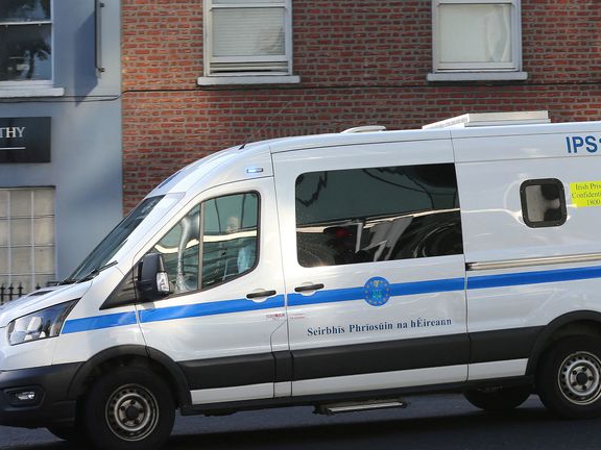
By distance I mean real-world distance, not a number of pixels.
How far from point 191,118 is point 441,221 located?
28.0 ft

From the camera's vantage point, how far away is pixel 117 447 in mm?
8551

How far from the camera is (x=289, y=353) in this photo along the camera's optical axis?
8835 mm

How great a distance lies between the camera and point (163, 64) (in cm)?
1714

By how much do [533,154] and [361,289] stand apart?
1.82 metres

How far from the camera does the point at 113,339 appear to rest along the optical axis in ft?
28.1

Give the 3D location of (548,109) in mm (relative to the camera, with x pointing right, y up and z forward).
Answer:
(3619, 1684, 17212)

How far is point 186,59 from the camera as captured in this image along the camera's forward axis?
56.2ft

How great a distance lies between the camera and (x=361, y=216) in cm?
911

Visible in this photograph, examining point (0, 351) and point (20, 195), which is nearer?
point (0, 351)

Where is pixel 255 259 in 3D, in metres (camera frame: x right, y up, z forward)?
(-0.34, -0.26, 8.87)

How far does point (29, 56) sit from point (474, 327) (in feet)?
34.2

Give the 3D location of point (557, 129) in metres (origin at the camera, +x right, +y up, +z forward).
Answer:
(2.08, 0.77, 9.54)

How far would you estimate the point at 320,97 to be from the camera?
17186mm

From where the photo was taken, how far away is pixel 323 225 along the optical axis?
9022 millimetres

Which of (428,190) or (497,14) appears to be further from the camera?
(497,14)

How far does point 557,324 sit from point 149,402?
10.6ft

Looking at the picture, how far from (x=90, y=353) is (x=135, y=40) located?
937 cm

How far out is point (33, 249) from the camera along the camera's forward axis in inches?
686

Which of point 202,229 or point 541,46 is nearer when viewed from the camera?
point 202,229

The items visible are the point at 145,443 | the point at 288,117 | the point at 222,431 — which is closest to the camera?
the point at 145,443

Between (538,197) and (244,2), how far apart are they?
886 centimetres

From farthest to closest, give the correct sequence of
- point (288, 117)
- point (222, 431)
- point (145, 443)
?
1. point (288, 117)
2. point (222, 431)
3. point (145, 443)
